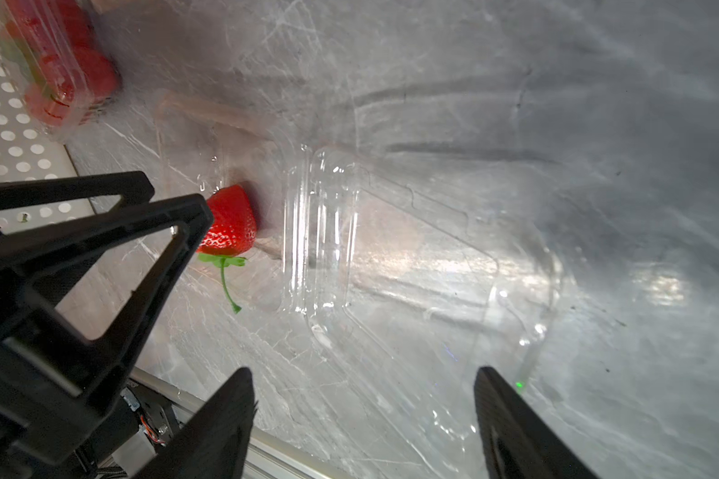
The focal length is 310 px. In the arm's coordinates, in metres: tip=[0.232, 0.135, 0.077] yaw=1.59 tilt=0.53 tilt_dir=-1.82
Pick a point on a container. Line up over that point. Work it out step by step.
Container: pixel (420, 281)
Where the gripper would land: (434, 279)
Error right in the picture ≈ -0.007 m
Error up in the picture ≈ -0.004 m
Picture right, in the arm's axes = (cos(yaw), sin(yaw)) = (cos(1.59), sin(1.59)) = (-0.019, 1.000)
Picture up, in the arm's axes = (-sin(yaw), cos(yaw)) = (-1.000, -0.019)
Move = error right · picture right + error up · picture up = -0.007 · (-0.019, 1.000) + (-0.004) · (-1.000, -0.019) = (0.004, -0.007) m
Target = tip + move = (0.232, 0.135) + (0.004, -0.007) = (0.236, 0.128) m
Length of the move = √(0.004² + (-0.007)²) = 0.008 m
Lined up before moving (within 0.02 m)? 0.008 < 0.02, so yes
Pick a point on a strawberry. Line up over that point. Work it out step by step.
Strawberry: pixel (230, 238)
Where the gripper would land: (434, 279)
Error right in the picture ≈ -0.117 m
Error up in the picture ≈ 0.004 m
Picture right, in the arm's axes = (cos(yaw), sin(yaw)) = (cos(1.59), sin(1.59)) = (-0.019, 1.000)
Picture up, in the arm's axes = (-sin(yaw), cos(yaw)) = (-1.000, -0.019)
Move = error right · picture right + error up · picture up = -0.117 · (-0.019, 1.000) + 0.004 · (-1.000, -0.019) = (-0.002, -0.117) m
Target = tip + move = (0.232, 0.135) + (-0.002, -0.117) = (0.230, 0.018) m
Length of the move = √((-0.002)² + (-0.117)²) = 0.117 m
Lined up before moving (within 0.02 m)? 0.117 ≥ 0.02, so no
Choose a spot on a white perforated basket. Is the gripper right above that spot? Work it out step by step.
White perforated basket: pixel (21, 156)
Where the gripper would land: (434, 279)
Error right in the picture ≈ -0.401 m
Error up in the picture ≈ 0.026 m
Picture right, in the arm's axes = (cos(yaw), sin(yaw)) = (cos(1.59), sin(1.59)) = (-0.019, 1.000)
Picture up, in the arm's axes = (-sin(yaw), cos(yaw)) = (-1.000, -0.019)
Move = error right · picture right + error up · picture up = -0.401 · (-0.019, 1.000) + 0.026 · (-1.000, -0.019) = (-0.018, -0.401) m
Target = tip + move = (0.232, 0.135) + (-0.018, -0.401) = (0.214, -0.266) m
Length of the move = √((-0.018)² + (-0.401)²) = 0.401 m
Lined up (within 0.02 m)? 0.401 ≥ 0.02, so no
